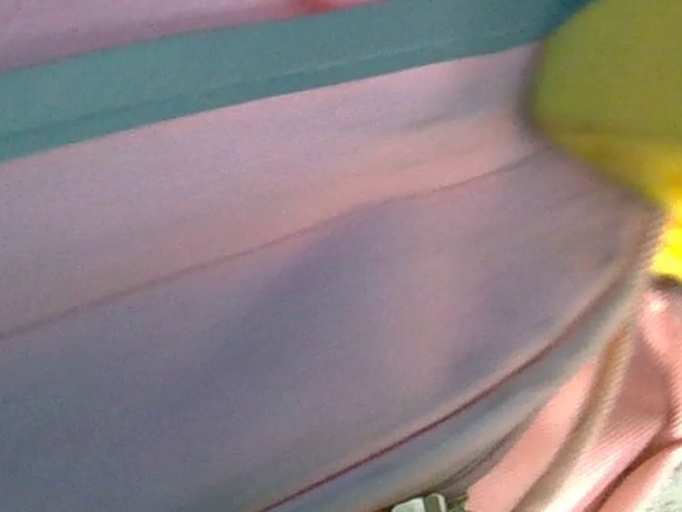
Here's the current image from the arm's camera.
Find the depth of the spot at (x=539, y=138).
Roughly 10.2 centimeters.
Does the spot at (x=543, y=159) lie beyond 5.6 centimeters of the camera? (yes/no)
Yes.
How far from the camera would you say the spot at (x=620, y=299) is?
Roughly 9.0 centimeters.
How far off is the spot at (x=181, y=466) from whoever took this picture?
Roughly 7.9 centimeters.
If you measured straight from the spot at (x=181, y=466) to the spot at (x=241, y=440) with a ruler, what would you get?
Roughly 0.7 centimeters.
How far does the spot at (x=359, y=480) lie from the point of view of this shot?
Roughly 7.7 centimeters.
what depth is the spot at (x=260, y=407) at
Roughly 8.2 centimeters.
